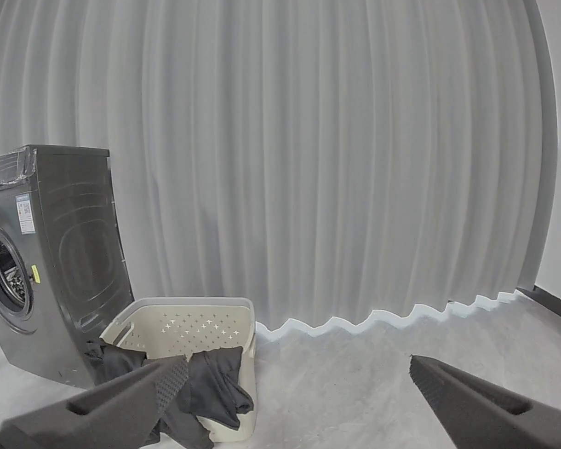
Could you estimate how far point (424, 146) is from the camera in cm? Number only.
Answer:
83.8
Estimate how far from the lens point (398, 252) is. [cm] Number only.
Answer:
95.8
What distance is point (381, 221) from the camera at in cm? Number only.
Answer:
91.5
